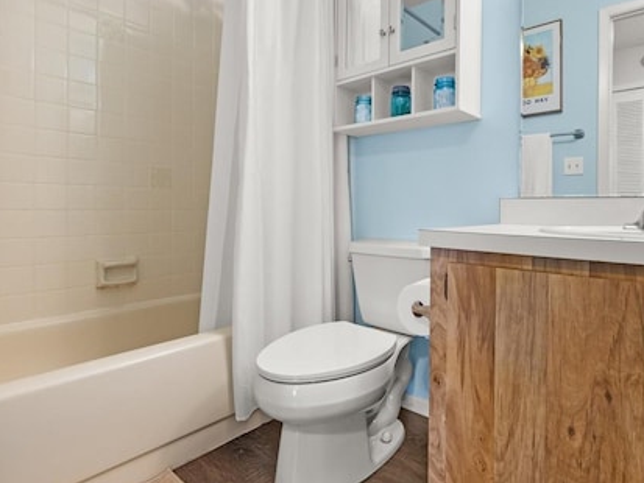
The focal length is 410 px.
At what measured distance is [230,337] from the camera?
151 centimetres

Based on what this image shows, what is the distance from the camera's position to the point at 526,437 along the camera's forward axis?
77 cm

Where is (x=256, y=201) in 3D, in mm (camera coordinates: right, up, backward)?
(-224, 141, -1490)

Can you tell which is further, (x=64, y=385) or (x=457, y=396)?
(x=64, y=385)

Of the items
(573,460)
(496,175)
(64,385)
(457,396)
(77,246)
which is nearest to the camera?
(573,460)

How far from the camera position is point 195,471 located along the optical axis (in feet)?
4.55

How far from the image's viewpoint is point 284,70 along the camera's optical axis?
1604 mm

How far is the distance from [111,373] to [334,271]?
93 cm

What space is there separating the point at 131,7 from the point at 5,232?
1.10 metres

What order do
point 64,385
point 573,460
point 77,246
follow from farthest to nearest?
point 77,246 > point 64,385 > point 573,460

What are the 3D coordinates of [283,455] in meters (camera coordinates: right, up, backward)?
(-0.11, -0.64, -1.24)

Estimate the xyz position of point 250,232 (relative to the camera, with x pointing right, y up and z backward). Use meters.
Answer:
(-0.24, 0.03, -1.48)

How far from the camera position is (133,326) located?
1.91 metres

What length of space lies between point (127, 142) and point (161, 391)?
1.15 m

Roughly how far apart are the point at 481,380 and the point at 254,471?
0.90 metres

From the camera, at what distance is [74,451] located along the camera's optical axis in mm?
1156

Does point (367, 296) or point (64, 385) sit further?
point (367, 296)

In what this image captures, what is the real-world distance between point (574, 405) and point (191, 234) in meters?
1.87

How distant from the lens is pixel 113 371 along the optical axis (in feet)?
3.98

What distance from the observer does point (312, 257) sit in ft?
5.54

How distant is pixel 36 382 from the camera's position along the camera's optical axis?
111cm

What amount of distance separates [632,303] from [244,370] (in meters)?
1.20

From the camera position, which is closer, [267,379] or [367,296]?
[267,379]
